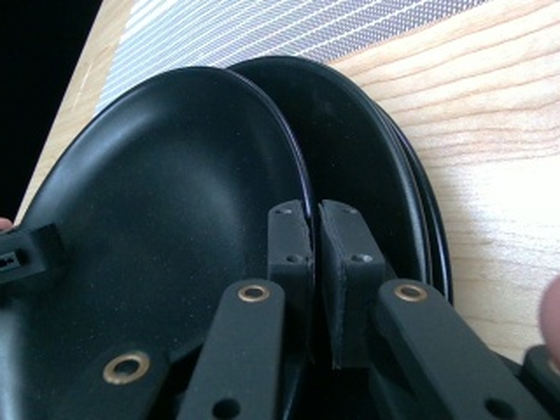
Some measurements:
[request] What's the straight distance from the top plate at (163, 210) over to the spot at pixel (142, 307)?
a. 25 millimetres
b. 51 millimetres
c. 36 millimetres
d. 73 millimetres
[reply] b
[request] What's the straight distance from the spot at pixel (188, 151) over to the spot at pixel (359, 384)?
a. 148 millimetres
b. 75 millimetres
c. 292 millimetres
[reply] a
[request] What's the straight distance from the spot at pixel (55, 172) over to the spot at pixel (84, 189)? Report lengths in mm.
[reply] 22 millimetres
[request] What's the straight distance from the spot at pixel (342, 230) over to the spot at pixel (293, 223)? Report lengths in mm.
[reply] 13 millimetres
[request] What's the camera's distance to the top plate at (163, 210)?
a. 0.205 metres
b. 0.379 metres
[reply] a
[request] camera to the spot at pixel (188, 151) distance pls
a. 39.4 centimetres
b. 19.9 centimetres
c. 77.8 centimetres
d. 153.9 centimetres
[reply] b
